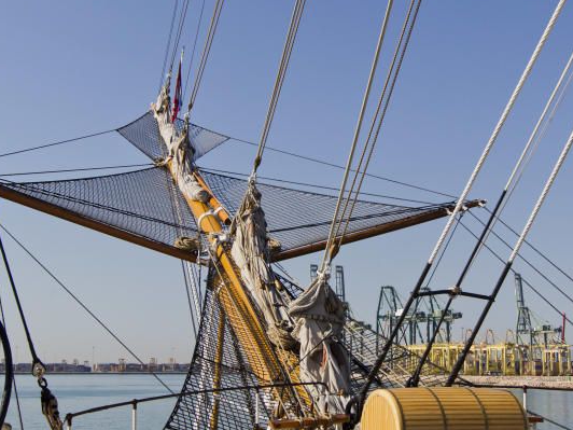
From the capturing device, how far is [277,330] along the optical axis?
492 inches

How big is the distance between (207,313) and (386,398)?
748cm

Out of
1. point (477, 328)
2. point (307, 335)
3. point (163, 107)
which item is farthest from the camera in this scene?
point (163, 107)

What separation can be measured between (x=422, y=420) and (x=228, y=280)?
7587 mm

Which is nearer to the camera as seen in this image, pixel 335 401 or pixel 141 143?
pixel 335 401

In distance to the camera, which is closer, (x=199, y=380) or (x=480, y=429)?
(x=480, y=429)

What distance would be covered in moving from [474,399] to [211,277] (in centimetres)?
821

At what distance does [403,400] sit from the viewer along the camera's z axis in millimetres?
7606

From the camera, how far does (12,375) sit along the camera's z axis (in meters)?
5.79

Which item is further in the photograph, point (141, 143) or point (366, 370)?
point (141, 143)

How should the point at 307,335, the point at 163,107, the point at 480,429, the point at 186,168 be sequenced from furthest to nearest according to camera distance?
1. the point at 163,107
2. the point at 186,168
3. the point at 307,335
4. the point at 480,429

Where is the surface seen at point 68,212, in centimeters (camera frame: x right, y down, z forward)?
(-465, -4, 1681)

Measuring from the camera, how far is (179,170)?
68.2ft

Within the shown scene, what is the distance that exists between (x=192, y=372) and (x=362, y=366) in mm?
2758

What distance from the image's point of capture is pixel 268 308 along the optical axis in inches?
514

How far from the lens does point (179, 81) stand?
26930 mm

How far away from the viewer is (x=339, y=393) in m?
10.8

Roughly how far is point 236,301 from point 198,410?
3.10 m

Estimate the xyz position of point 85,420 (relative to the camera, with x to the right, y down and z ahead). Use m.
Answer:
(-11.57, 11.92, 45.25)

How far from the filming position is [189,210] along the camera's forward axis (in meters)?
21.3

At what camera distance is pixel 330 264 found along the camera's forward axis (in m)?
11.0

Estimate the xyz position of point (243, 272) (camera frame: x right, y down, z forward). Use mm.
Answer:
(-755, 1031, 13895)

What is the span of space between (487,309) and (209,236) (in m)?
8.02
